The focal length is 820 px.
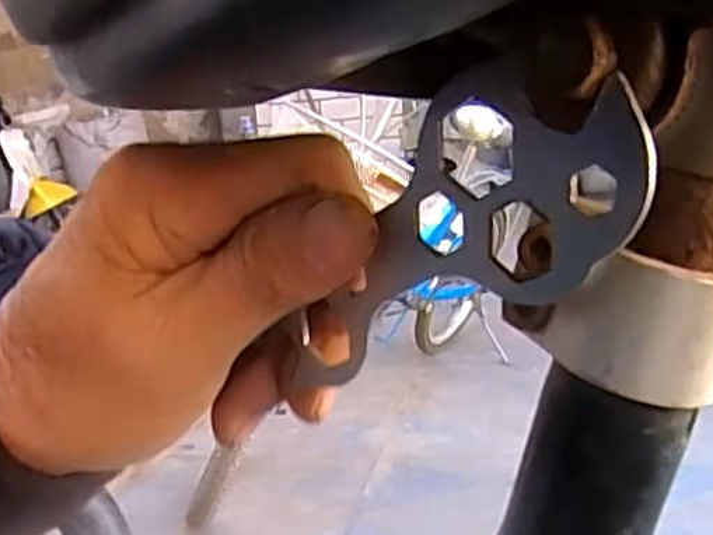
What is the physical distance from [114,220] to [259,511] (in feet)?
4.390

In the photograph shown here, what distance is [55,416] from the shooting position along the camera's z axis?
18.9cm

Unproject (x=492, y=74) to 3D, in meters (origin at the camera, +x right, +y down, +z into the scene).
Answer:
(0.025, -0.035, 0.147)

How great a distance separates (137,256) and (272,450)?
5.197ft

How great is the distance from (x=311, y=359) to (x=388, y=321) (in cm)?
183.0

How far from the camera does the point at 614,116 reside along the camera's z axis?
131 millimetres

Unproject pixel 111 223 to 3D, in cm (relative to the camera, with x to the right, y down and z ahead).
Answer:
(-5.4, -1.0, 18.4)

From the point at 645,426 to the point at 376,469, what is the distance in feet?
5.081

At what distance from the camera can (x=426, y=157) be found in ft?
0.528

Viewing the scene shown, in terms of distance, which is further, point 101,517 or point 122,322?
point 101,517

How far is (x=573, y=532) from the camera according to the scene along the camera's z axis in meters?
0.162

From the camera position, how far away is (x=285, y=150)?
0.188 m

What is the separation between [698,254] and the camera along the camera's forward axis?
0.461ft

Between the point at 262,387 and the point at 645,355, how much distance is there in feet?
0.354

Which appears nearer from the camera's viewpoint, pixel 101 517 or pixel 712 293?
pixel 712 293

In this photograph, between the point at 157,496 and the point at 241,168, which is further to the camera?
the point at 157,496

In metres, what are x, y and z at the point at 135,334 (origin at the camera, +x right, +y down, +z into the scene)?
(-0.048, 0.014, 0.179)

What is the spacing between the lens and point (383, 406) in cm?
199.6

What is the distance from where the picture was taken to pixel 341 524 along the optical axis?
1.434 m

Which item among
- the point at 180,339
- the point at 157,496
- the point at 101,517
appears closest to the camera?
the point at 180,339

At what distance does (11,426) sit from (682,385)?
148 millimetres

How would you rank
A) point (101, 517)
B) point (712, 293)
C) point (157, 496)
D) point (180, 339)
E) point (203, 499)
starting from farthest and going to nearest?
point (157, 496), point (203, 499), point (101, 517), point (180, 339), point (712, 293)

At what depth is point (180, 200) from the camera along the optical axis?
18.4 cm
